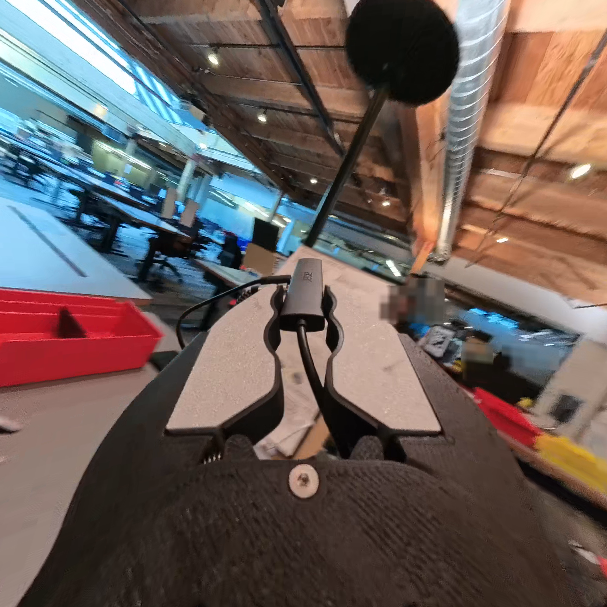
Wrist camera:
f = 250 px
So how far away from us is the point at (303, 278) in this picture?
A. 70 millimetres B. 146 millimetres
B. 146 millimetres
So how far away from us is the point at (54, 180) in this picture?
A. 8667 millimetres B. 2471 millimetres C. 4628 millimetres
C. 4628 millimetres
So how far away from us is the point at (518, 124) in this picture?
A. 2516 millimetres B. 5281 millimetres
A. 2516 millimetres
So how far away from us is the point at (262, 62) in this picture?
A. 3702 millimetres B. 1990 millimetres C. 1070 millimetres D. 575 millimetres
A. 3702 millimetres
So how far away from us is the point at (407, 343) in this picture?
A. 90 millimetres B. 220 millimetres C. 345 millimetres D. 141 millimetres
A. 90 millimetres
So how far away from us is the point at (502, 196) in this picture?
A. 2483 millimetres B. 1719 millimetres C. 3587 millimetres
C. 3587 millimetres
